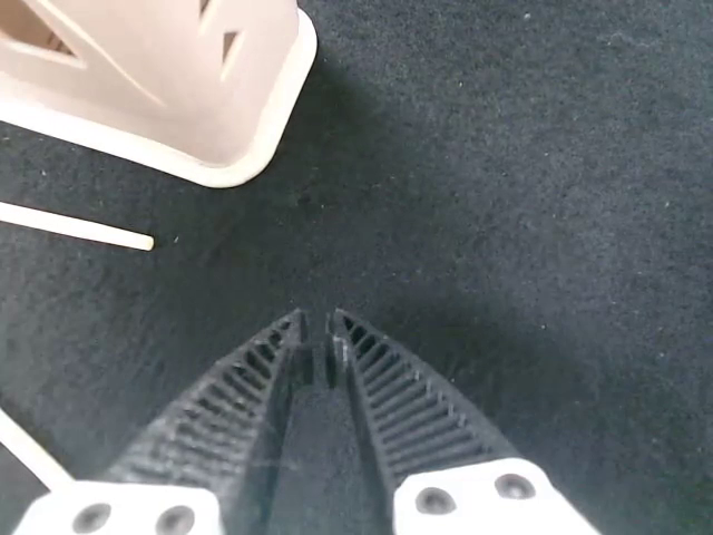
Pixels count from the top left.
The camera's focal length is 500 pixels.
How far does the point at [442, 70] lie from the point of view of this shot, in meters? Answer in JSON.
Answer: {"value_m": 0.174}
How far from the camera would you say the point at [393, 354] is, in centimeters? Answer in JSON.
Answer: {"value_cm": 11.3}
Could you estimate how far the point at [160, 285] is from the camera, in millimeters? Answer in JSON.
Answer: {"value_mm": 163}
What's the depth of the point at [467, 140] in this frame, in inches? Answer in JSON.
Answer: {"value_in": 6.6}
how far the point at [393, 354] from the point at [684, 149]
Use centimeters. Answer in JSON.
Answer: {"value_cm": 12.1}
